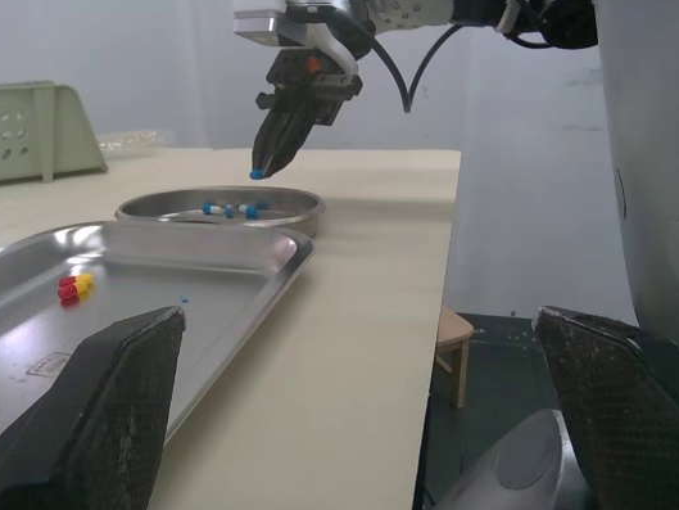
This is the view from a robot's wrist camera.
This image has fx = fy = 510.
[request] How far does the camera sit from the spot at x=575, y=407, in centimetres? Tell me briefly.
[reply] The spot at x=575, y=407 is at a depth of 8.7 centimetres.
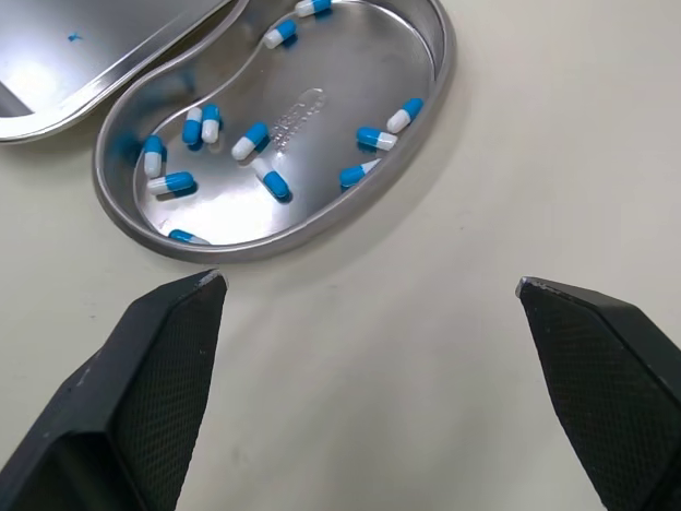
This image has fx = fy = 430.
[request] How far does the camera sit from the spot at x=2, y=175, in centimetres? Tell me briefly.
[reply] The spot at x=2, y=175 is at a depth of 20.8 centimetres.
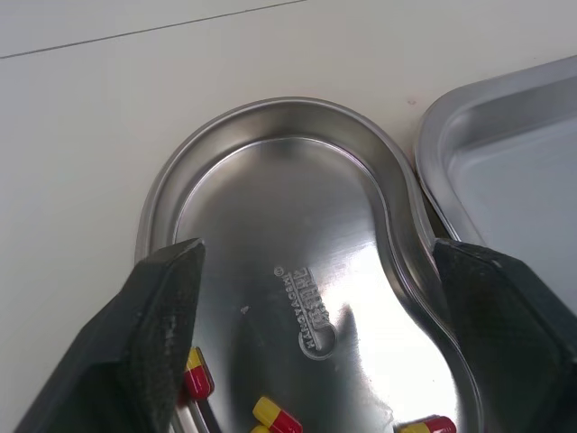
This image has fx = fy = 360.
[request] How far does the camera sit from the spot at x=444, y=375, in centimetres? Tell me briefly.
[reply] The spot at x=444, y=375 is at a depth of 13.0 centimetres.
